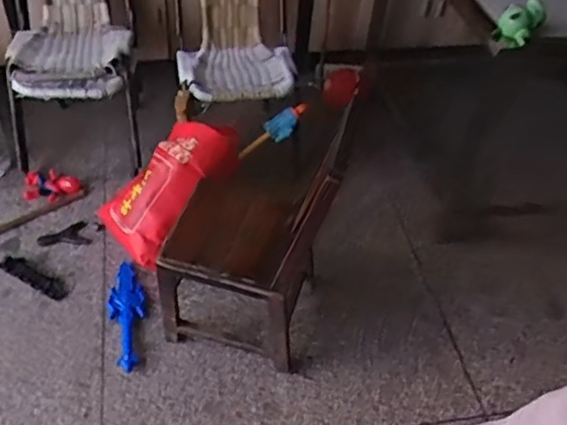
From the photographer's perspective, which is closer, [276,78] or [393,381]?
[393,381]

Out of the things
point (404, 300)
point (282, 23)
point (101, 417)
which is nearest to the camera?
point (101, 417)

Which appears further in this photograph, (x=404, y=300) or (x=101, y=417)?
(x=404, y=300)

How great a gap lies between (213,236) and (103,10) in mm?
859

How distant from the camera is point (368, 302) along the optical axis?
174.5 cm

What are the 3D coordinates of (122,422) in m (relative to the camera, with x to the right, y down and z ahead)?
(-0.369, 0.481, 1.436)

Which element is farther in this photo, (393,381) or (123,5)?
(123,5)

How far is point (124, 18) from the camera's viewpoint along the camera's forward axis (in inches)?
75.83

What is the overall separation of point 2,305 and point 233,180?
0.69 meters

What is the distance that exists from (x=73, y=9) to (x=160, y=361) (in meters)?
1.13

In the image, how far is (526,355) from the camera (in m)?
1.57

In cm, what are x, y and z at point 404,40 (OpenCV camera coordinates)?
(53.6, -75.9, 278.7)

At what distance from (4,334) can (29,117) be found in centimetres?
87.7

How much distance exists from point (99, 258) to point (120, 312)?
22.4cm

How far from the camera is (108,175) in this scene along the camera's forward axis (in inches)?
80.42

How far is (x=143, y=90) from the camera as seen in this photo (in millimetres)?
2297

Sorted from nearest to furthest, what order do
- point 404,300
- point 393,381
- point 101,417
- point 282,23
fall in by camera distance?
point 101,417 < point 393,381 < point 404,300 < point 282,23

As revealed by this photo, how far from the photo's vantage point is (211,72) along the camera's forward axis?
6.484 ft

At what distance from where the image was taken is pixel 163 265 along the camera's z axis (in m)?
1.38

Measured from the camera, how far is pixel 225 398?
4.900 ft

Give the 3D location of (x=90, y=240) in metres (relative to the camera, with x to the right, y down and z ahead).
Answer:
(-0.563, 0.081, 1.823)

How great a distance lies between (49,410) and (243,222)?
64.6 cm

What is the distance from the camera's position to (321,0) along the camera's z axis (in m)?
2.24
